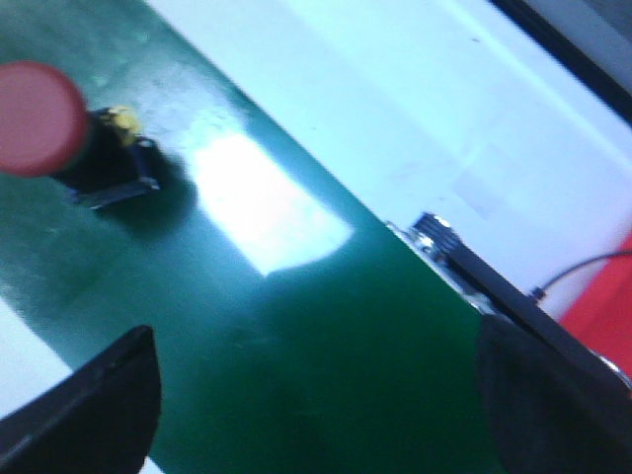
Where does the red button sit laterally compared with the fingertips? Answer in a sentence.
The left/right displacement of the red button relative to the tool tip is 8.0 cm to the left.
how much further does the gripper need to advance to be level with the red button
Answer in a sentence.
Along the tool axis, the red button sits beyond the tool tip by 4.4 cm.
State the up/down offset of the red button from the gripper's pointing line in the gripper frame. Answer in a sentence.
Measured in the wrist cam image, the red button's vertical distance from the end effector's aim line is 5.4 cm up.
